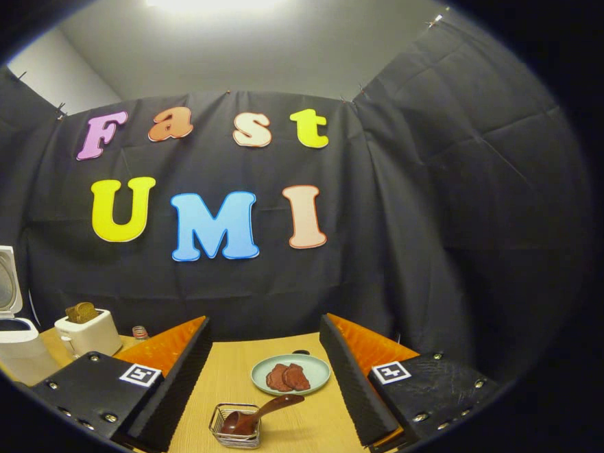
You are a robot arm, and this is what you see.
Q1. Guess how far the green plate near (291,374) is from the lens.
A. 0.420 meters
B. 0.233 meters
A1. A

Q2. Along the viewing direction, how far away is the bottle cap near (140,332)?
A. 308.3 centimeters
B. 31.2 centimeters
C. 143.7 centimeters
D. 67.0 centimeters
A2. B

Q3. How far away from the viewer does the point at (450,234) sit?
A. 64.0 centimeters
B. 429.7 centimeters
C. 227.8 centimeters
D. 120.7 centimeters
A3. A

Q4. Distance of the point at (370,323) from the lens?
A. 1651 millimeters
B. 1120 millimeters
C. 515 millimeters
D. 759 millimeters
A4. D

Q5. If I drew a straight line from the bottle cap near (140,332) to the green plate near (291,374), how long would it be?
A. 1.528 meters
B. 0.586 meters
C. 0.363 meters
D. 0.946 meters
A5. C

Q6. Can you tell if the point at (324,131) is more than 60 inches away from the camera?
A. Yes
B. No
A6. B

